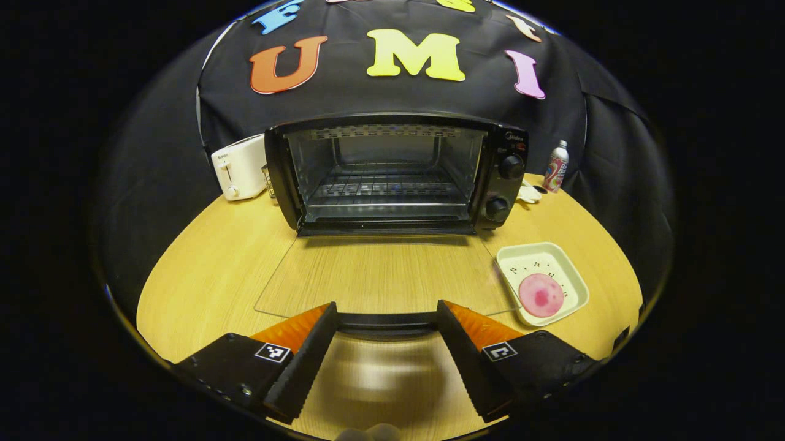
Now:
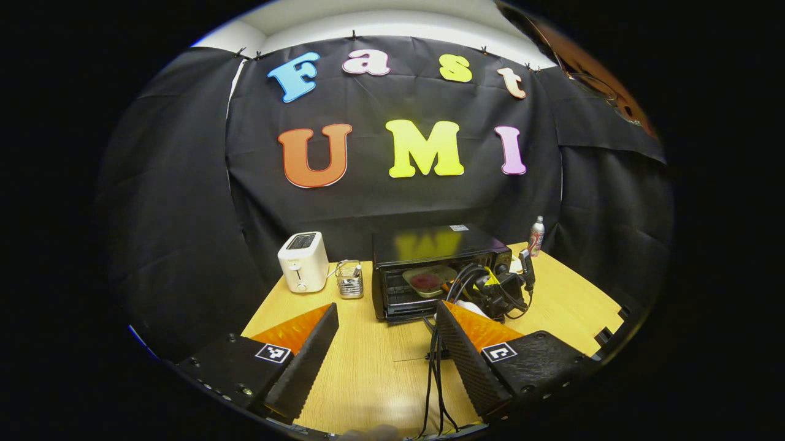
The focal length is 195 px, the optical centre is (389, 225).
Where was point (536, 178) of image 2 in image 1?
[557, 112]
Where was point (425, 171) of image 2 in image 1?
[414, 72]
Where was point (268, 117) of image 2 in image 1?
[244, 47]
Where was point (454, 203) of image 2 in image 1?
[451, 109]
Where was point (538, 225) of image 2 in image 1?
[561, 151]
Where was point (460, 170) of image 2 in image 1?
[460, 76]
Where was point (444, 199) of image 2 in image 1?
[438, 103]
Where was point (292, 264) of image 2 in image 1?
[221, 161]
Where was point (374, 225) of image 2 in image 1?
hidden
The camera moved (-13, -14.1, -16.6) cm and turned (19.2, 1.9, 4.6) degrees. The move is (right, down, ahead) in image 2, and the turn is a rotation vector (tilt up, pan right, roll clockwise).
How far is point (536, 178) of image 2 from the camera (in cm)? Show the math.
In image 1: (557, 112)
Lens distortion: too large to triangulate
Depth ≈ 84.9 cm
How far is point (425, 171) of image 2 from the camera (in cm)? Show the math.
In image 1: (414, 72)
Lens distortion: too large to triangulate
Depth ≈ 79.4 cm
